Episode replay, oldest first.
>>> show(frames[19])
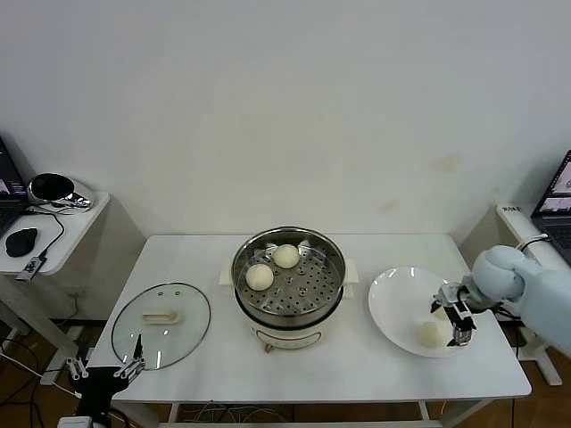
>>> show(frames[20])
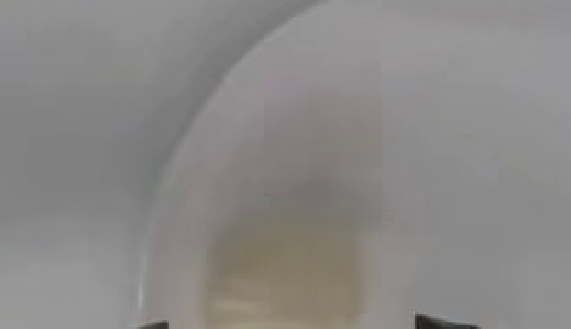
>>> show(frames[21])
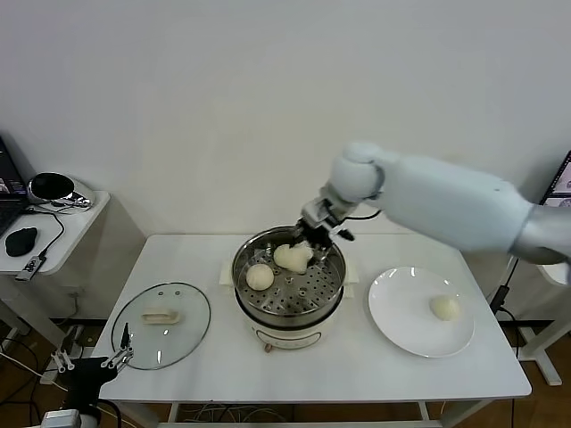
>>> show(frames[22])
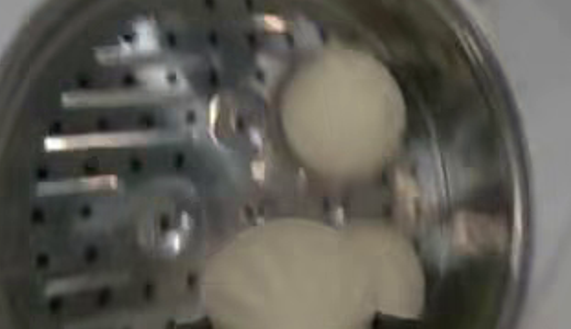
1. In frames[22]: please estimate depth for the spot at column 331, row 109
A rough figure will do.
34 cm
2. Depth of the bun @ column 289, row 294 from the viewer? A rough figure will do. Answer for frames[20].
30 cm
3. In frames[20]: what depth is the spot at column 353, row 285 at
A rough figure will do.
31 cm
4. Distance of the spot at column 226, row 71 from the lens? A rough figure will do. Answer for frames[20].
30 cm
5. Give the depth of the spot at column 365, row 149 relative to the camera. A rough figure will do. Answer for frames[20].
31 cm
